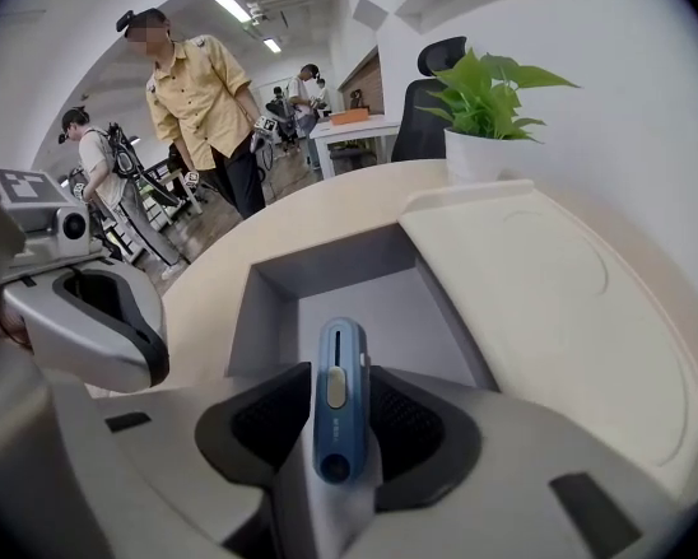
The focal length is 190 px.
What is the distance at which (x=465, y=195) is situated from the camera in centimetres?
12.2

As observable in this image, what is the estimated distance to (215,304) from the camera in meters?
0.199

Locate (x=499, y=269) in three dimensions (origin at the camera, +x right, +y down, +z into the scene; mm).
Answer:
(80, -4, 88)

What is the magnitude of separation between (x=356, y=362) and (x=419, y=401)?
49 millimetres

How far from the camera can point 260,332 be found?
13.0 cm

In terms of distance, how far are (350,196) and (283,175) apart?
3.255m

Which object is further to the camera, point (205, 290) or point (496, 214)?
point (205, 290)

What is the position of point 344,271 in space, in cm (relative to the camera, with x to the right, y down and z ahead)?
(-0.4, -0.6, 15.9)

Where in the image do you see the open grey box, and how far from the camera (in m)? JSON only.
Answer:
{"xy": [274, 285], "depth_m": 0.157}

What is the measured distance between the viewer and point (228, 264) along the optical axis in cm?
24.9

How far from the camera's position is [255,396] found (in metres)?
0.065

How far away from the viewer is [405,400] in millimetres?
74

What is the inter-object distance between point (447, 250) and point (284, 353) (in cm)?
13.8

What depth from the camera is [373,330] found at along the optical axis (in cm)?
14.7

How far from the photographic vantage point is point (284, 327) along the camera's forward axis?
0.524ft

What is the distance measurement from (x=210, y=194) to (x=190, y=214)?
804 mm

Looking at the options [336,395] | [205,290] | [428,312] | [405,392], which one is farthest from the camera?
[205,290]

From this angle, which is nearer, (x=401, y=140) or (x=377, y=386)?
(x=377, y=386)
